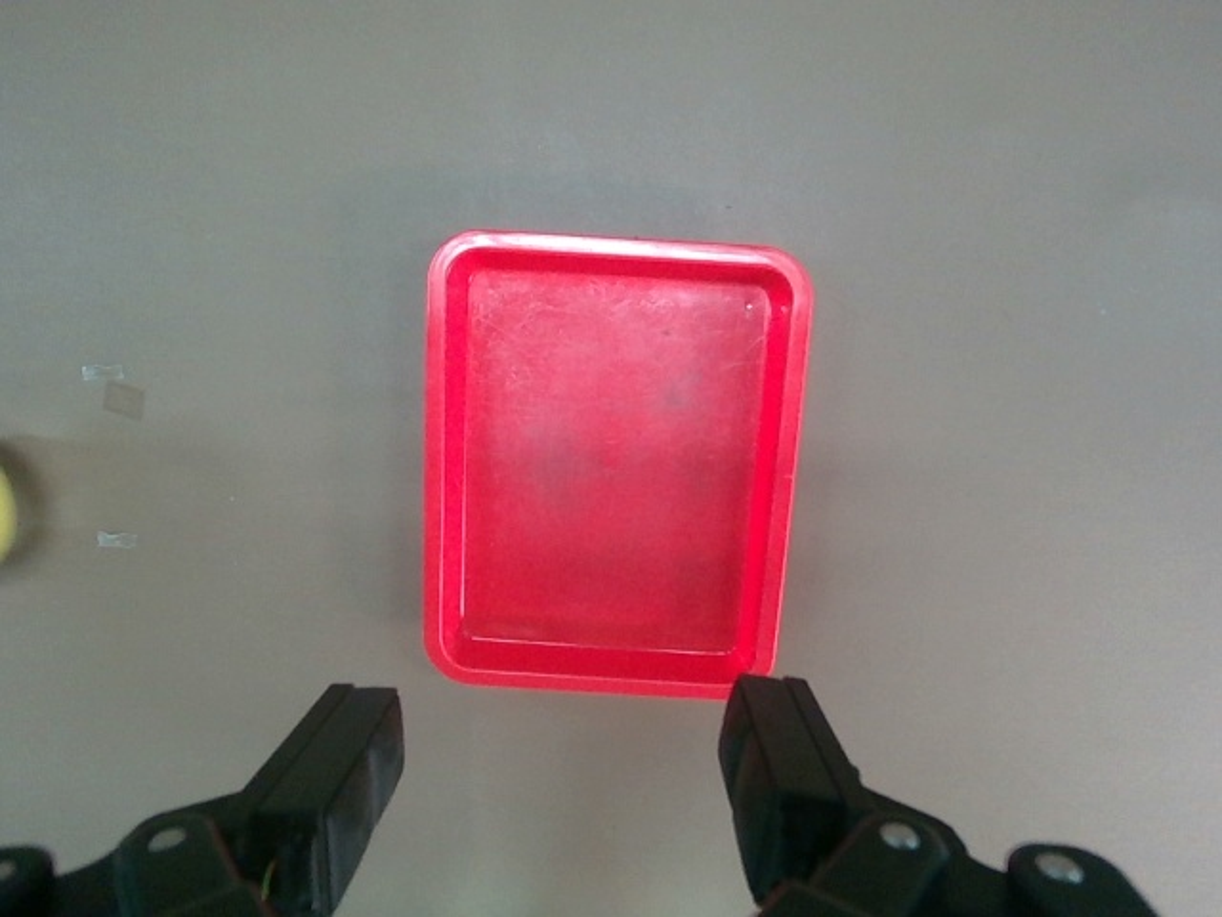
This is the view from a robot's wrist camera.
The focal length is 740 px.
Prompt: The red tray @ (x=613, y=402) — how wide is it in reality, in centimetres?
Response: 26

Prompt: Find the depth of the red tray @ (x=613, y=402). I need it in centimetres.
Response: 55

